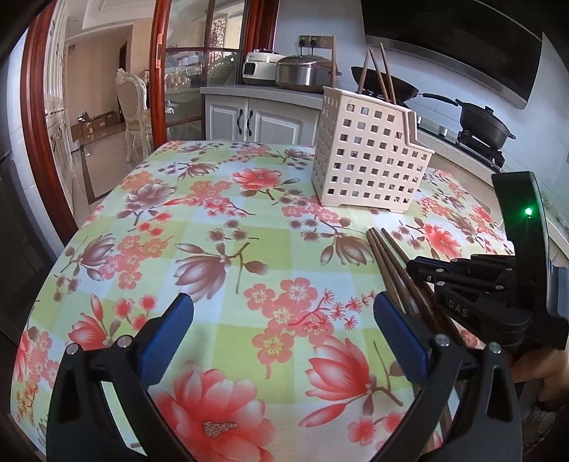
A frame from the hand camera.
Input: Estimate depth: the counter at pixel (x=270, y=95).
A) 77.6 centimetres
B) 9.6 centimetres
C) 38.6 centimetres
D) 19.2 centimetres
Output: A
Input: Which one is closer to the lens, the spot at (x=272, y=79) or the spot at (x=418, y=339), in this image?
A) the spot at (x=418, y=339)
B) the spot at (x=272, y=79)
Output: A
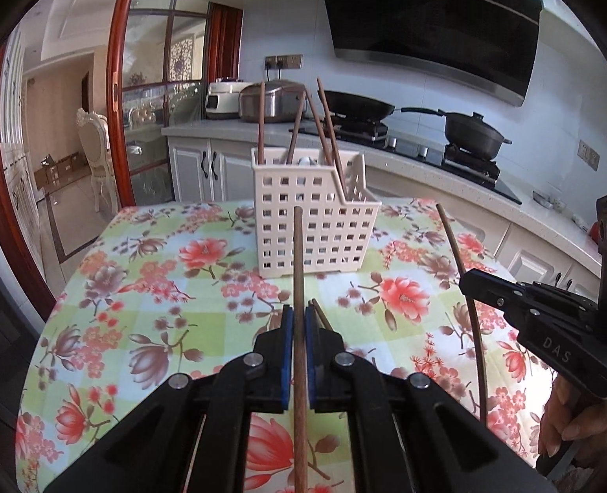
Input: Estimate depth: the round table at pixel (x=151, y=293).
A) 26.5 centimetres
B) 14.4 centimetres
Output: A
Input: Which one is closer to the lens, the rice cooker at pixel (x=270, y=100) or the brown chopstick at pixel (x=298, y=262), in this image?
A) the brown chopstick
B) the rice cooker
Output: A
